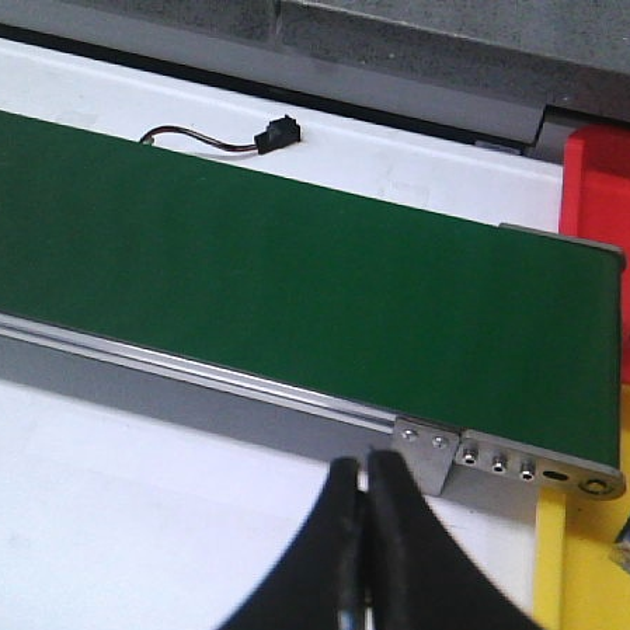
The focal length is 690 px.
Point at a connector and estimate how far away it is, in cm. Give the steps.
Location: (282, 132)
Opposite edges: (256, 143), (297, 126)
Apparent size = √((297 − 256)² + (143 − 126)²) = 44 px
Real size ≈ 3.7 cm
Depth = focal length × real size ÷ apparent size = 690 × 3.7 ÷ 44 = 58.0 cm
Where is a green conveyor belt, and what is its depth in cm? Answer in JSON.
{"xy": [431, 316], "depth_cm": 37.9}
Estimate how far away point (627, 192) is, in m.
0.563
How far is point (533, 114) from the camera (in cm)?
56.7
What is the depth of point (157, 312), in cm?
36.6
